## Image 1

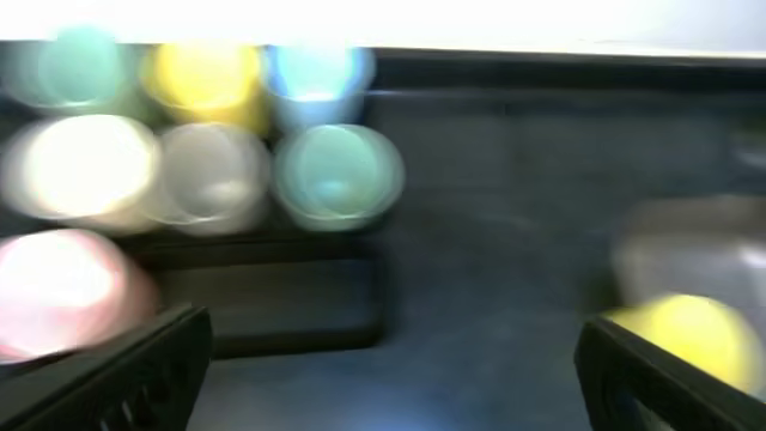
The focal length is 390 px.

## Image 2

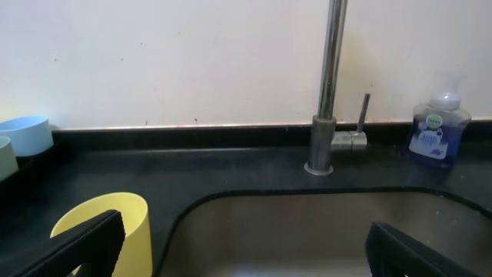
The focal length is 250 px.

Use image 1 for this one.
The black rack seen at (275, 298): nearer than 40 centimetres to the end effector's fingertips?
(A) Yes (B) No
(A)
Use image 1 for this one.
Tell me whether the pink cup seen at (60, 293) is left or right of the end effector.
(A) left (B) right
(A)
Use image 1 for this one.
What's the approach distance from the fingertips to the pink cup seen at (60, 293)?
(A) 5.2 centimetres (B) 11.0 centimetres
(B)
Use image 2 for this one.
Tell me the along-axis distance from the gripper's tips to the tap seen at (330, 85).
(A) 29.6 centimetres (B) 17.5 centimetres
(A)
